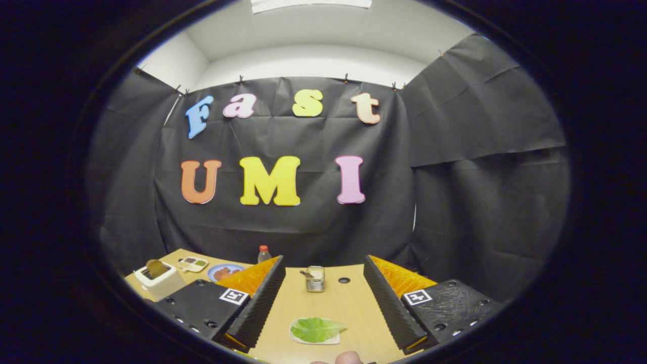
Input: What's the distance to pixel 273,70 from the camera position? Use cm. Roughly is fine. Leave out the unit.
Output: 90
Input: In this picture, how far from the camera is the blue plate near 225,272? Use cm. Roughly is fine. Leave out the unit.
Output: 55
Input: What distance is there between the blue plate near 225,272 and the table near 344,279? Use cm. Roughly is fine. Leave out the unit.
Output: 58
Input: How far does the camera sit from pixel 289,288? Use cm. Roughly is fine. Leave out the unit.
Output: 55
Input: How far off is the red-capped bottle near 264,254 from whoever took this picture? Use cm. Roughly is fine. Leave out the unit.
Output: 55
